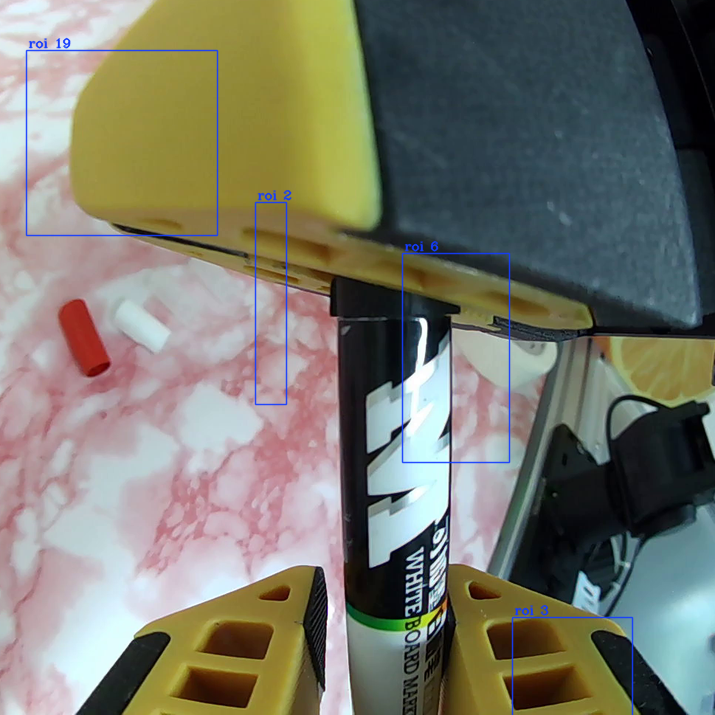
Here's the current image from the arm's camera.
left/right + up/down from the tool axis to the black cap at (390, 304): right 0.6 centimetres / up 6.1 centimetres
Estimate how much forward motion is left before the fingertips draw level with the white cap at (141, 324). 15.9 centimetres
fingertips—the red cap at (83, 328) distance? 19.1 centimetres
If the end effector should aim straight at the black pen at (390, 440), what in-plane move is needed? right 0.6 centimetres / up 4.6 centimetres
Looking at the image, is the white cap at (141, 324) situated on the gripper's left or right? left
